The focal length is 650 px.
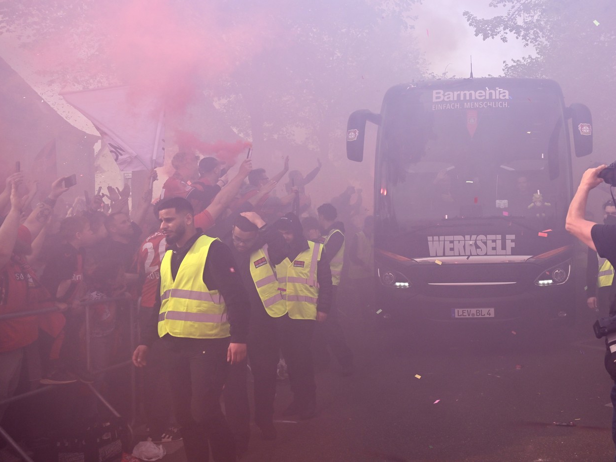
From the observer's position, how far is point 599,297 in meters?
8.01

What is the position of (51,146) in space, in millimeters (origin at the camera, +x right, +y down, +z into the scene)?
(-2793, -916, 7184)

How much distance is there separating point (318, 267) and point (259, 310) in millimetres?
814

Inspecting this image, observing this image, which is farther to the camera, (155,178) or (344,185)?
(344,185)

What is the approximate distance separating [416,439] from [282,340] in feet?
4.89

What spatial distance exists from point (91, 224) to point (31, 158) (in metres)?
10.2

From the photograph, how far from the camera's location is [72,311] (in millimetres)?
5538

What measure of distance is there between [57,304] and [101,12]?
9.28m

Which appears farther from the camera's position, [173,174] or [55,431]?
[173,174]

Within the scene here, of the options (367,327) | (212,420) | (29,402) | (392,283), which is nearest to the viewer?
(212,420)

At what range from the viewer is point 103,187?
156ft

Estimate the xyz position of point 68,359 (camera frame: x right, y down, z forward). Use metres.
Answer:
(-2.02, 1.08, 5.56)

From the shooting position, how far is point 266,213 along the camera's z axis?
8.33 m

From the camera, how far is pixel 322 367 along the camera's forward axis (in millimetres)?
7611

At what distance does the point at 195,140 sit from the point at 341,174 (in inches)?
689

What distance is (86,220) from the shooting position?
21.5 feet

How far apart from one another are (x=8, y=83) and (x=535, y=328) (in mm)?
12084

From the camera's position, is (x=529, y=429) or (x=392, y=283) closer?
(x=529, y=429)

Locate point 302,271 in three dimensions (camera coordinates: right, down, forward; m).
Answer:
(-0.05, 0.38, 6.07)

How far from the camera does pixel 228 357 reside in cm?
426

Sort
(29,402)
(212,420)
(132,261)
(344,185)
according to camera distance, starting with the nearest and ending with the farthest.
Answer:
1. (212,420)
2. (29,402)
3. (132,261)
4. (344,185)

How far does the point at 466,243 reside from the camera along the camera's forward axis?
7.60m

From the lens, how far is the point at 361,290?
11.0 m
